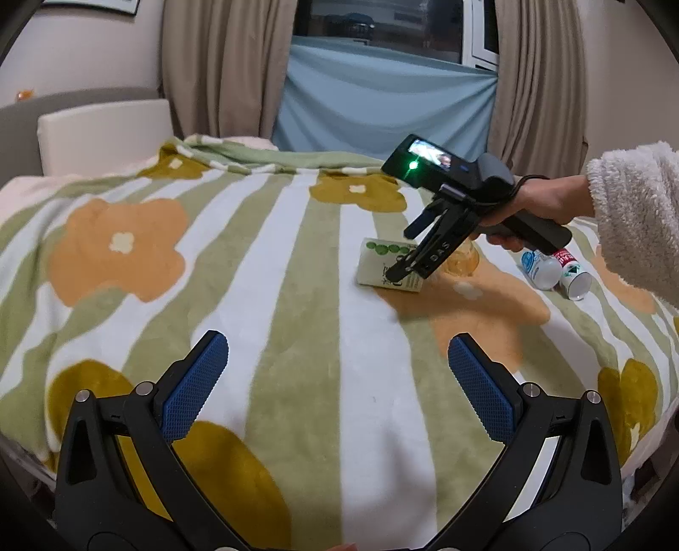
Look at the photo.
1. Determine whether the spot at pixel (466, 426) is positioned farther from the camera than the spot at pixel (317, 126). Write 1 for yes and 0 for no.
0
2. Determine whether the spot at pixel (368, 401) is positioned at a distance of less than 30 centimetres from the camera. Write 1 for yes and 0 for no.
1
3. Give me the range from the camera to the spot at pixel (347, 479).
13.0 centimetres
